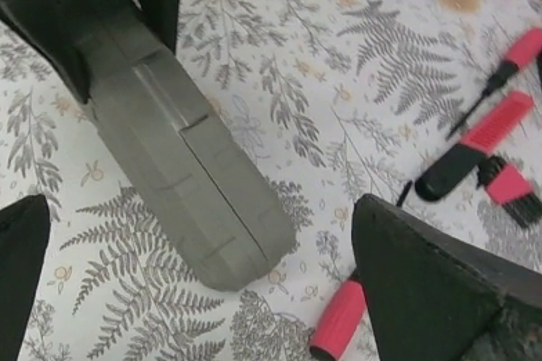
Question: Figure out whether the pink handle at pixel (342, 316) lies left or right of the hand. Tell me briefly.
Answer: Right, I think.

Question: By how much should the gripper move forward to bring its tips level with the pink handle at pixel (342, 316)? Report lengths in m. Tell me briefly.
Answer: Around 0.054 meters to go.

Question: Would a 0.13 meters advance of the TCP along its approach vector fall short of the grey plastic case at pixel (219, 212)? Answer yes or no.
Answer: no

Question: Find the left/right offset of the grey plastic case at pixel (219, 212) relative to the tips of the gripper. Report lengths in m. Tell me briefly.
Answer: Approximately 0.009 meters to the right.

